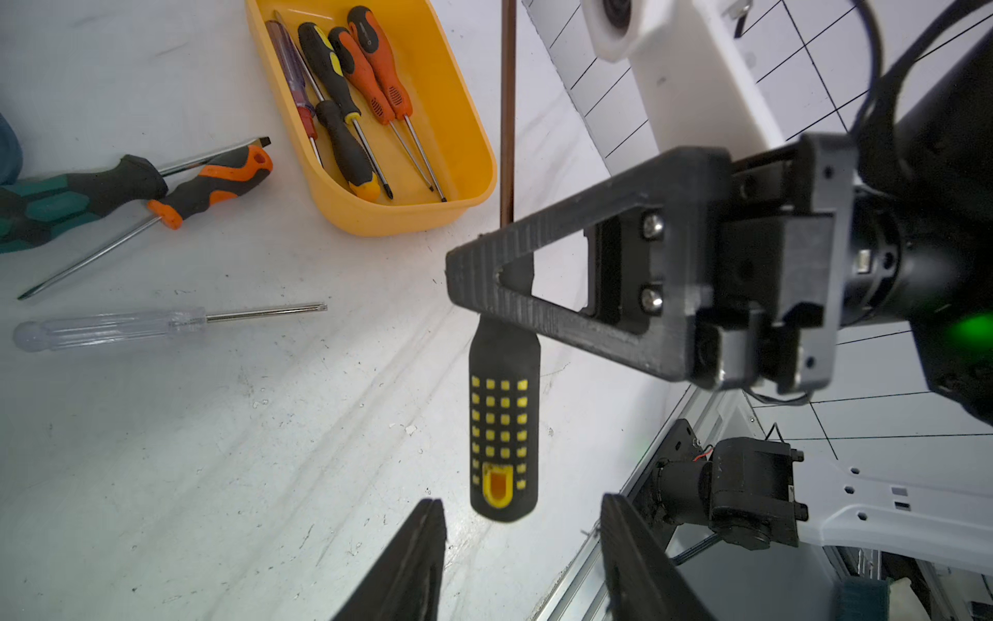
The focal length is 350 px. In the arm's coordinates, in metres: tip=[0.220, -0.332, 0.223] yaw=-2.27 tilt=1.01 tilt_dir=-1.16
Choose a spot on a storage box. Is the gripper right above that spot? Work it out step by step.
Storage box: at (376, 216)
Going straight down, the gripper lands at: (468, 501)
Gap right in the picture ≈ -0.021 m
Gap up in the picture ≈ 0.172 m
Picture right, in the arm's axes = (cos(yaw), sin(yaw)) = (cos(-2.27), sin(-2.27)) = (-0.644, -0.765)
Picture up, in the arm's axes = (-sin(yaw), cos(yaw)) = (0.765, -0.644)
Move = gap right * picture right + gap up * picture up = -0.021 * (-0.644, -0.765) + 0.172 * (0.765, -0.644) = (0.145, -0.095) m
New position = tip + move = (0.220, -0.332) + (0.145, -0.095) = (0.365, -0.427) m
Distance to move = sqrt(0.145^2 + (-0.095)^2) = 0.173 m
Lined up (within 0.02 m)? 0.173 >= 0.02, so no
